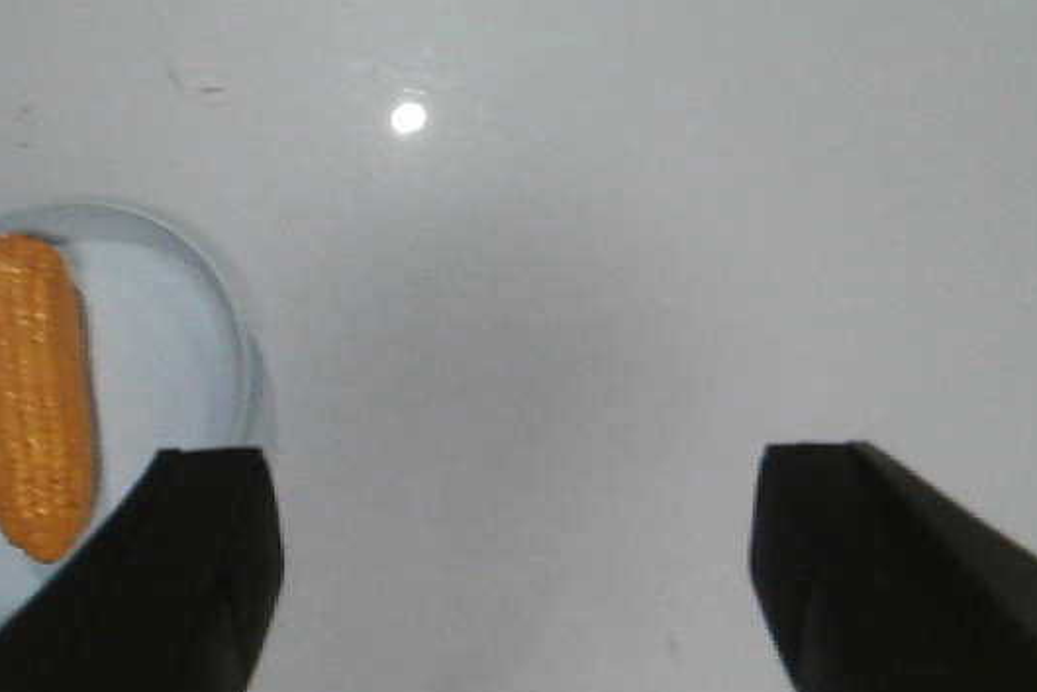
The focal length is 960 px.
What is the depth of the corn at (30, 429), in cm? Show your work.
Physical size ≈ 13.2 cm
Edge pixels: (5, 234), (48, 560)
Apparent size = sqrt((48 - 5)^2 + (560 - 234)^2) = 329 px
Depth = focal length * physical size / apparent size = 960 * 13.2 / 329 = 38.5 cm
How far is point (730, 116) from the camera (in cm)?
43.6
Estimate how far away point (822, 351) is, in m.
0.40
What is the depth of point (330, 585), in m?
0.38
